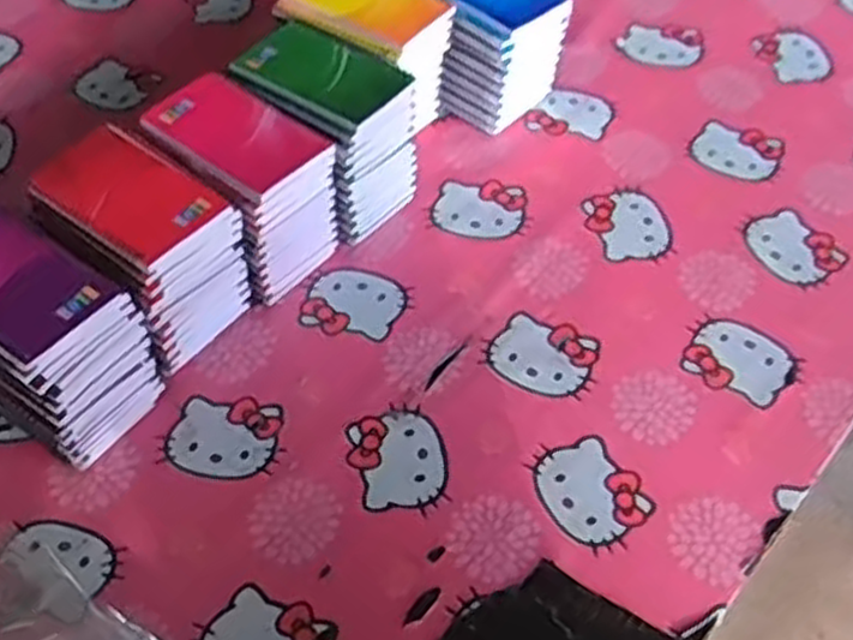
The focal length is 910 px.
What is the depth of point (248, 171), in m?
0.695
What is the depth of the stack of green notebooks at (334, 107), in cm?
78.0
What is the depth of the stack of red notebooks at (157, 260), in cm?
69.8
